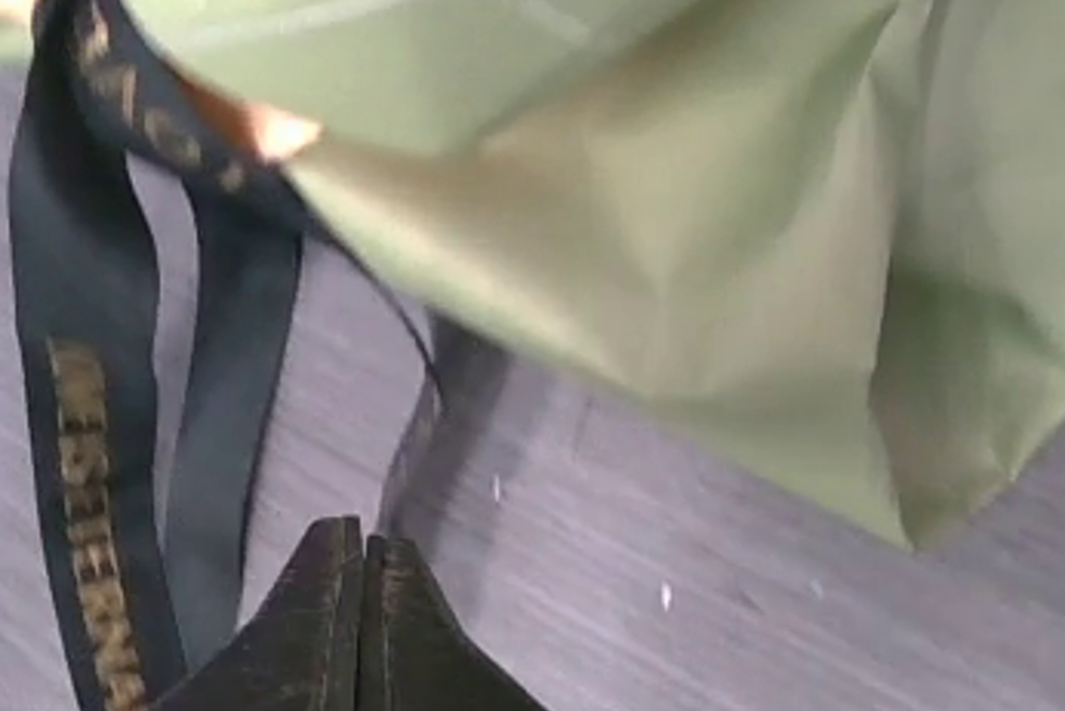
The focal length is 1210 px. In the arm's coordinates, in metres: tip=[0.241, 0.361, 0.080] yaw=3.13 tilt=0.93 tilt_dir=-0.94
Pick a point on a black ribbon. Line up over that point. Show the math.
Black ribbon: pixel (103, 100)
Going straight down, the gripper lands at: (603, 475)
Error right in the picture: about -0.051 m
Error up in the picture: about 0.057 m
Picture right, in the arm's axes = (cos(yaw), sin(yaw)) = (cos(3.13), sin(3.13)) = (-1.000, 0.012)
Picture up, in the arm's axes = (-sin(yaw), cos(yaw)) = (-0.012, -1.000)
Move = error right * picture right + error up * picture up = -0.051 * (-1.000, 0.012) + 0.057 * (-0.012, -1.000) = (0.050, -0.058) m
New position = tip + move = (0.241, 0.361) + (0.050, -0.058) = (0.291, 0.303) m
Distance to move = sqrt(0.050^2 + (-0.058)^2) = 0.077 m
Lined up already (within 0.02 m)? 0.077 >= 0.02, so no
